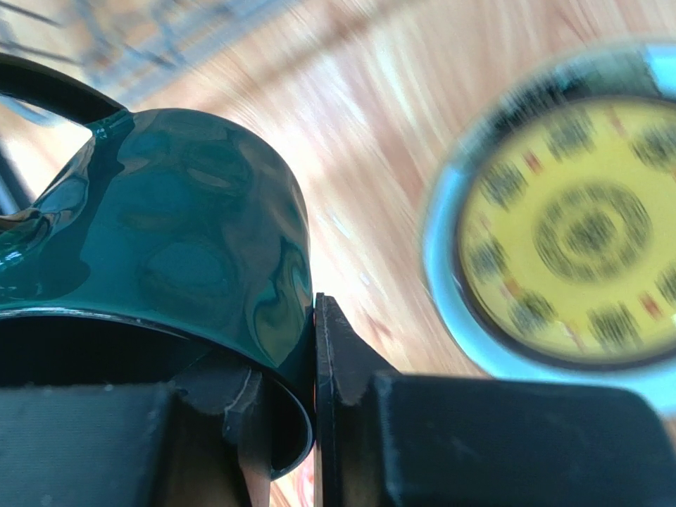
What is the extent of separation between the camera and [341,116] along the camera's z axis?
0.952 feet

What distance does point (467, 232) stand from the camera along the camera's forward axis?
0.265 meters

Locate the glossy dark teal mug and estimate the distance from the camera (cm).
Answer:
[165,233], 9.1 cm

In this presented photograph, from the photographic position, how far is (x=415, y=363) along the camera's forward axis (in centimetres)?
32.2

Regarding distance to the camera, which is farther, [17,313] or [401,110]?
[401,110]

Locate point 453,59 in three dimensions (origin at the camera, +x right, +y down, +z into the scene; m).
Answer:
(0.067, -0.114, 0.273)

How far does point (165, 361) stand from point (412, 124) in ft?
0.698

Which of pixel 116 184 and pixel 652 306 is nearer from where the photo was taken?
pixel 116 184

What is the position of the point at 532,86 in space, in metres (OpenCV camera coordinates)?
(0.099, -0.085, 0.241)

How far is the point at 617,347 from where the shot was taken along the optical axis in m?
0.268

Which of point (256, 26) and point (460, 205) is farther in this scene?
point (256, 26)

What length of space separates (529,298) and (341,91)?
16.8cm

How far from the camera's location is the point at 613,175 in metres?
0.253

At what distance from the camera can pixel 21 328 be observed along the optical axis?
0.113 m

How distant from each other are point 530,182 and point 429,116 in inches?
2.78

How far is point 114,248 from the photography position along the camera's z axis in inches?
3.28

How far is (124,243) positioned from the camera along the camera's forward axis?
0.279 ft

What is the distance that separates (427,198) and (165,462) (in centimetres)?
27.4
